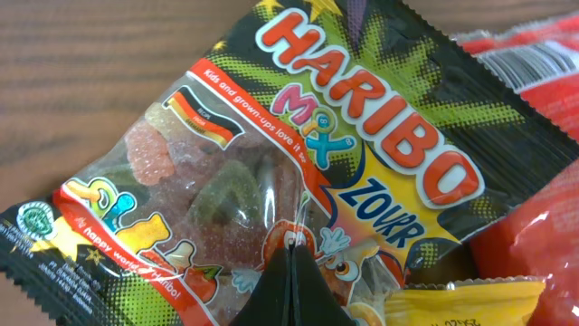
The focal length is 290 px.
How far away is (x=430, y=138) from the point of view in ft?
0.338

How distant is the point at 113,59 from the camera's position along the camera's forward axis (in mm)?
115

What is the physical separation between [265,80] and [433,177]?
6.9 cm

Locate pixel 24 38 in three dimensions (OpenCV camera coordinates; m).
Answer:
(-0.102, -0.048, 0.113)

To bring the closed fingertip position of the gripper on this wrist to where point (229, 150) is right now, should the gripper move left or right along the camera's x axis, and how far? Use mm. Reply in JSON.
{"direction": "left", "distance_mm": 20}

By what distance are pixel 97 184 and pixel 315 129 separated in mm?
78

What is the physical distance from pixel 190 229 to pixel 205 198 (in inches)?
0.45

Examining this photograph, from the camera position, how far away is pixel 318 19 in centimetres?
11.1

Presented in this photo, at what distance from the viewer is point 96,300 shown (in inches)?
3.70

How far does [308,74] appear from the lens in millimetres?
108

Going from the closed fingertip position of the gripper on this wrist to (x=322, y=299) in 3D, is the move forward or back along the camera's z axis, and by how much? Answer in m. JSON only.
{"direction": "back", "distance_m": 0.032}

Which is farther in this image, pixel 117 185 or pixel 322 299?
pixel 117 185

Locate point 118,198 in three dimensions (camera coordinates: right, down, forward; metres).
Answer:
(-0.058, 0.013, 0.100)

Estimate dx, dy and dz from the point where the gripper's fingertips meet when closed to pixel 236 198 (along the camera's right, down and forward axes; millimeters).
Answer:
(-17, -22, 7)

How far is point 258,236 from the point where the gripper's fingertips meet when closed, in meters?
0.014

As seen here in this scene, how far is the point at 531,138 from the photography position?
0.102 meters

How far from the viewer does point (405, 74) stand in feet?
0.350

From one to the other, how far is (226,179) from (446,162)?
0.253ft

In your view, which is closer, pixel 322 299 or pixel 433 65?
pixel 322 299

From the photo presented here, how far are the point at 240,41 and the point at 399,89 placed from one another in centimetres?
6.1

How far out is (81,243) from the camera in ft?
0.320

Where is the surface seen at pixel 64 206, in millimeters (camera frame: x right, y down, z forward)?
(-76, 15, 99)

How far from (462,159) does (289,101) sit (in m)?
0.064

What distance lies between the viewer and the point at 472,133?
0.337ft
